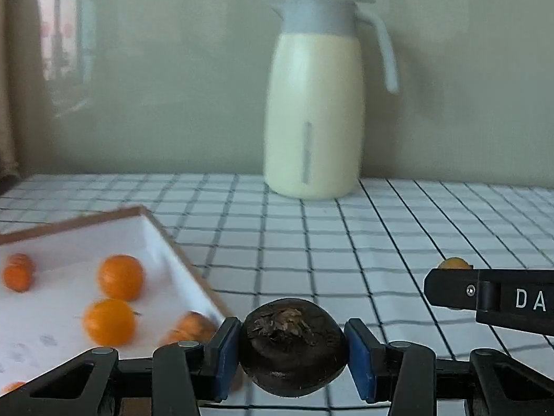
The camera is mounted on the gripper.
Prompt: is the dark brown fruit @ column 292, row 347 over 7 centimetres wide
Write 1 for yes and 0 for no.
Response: 0

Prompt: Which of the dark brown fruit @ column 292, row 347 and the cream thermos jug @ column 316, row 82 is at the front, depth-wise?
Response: the dark brown fruit

